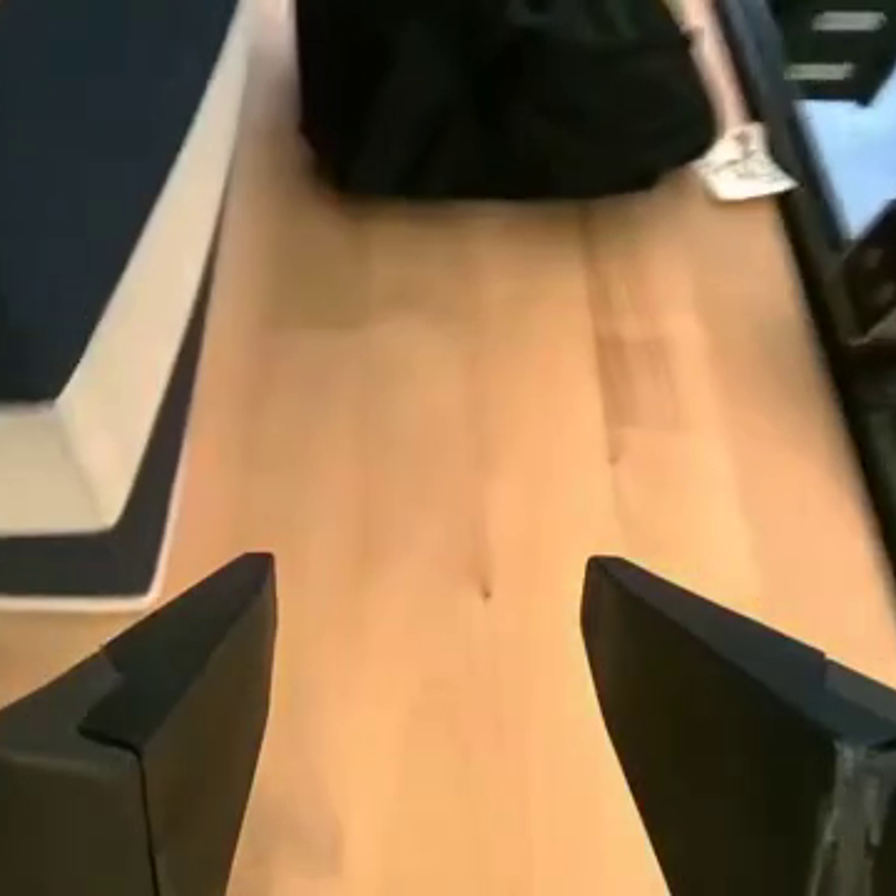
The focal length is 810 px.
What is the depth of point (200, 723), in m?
0.074
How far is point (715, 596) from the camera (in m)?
0.292
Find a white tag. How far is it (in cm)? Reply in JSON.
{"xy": [747, 160], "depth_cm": 41.4}
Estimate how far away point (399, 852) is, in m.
0.243
